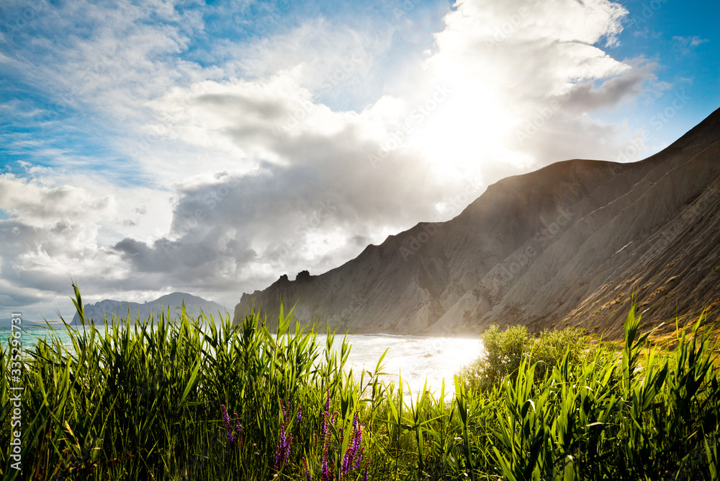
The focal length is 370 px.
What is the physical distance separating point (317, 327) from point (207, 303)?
3318 millimetres

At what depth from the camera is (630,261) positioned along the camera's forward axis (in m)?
50.3

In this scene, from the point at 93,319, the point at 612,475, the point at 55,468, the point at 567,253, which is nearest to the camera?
the point at 55,468

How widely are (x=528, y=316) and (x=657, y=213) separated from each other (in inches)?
1021

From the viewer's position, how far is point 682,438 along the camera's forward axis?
2.92 metres

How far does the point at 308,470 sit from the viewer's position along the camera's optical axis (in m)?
2.91

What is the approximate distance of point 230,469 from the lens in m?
3.21

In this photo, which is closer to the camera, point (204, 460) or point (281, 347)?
point (204, 460)

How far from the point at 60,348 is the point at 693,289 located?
44.7 metres

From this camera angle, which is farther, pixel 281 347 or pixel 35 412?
pixel 281 347

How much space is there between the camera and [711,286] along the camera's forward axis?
104 feet

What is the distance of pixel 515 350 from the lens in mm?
20781

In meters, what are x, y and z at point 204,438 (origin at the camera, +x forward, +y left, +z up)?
(3.81, 1.63, -2.07)

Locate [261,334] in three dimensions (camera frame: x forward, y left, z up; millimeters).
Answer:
(4391, 1189, -1124)

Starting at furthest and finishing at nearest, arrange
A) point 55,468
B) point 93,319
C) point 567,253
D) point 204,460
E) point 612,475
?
1. point 567,253
2. point 93,319
3. point 204,460
4. point 612,475
5. point 55,468

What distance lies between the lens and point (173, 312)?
4.60m

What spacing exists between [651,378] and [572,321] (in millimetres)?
54390

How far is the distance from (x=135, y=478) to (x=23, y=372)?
5.94 ft

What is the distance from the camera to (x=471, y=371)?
20719 millimetres

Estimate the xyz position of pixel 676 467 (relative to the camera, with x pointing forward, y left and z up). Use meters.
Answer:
(2.81, -2.44, -1.75)

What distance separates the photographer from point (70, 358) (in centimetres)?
341

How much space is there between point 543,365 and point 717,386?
17.5m

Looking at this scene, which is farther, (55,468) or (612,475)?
(612,475)
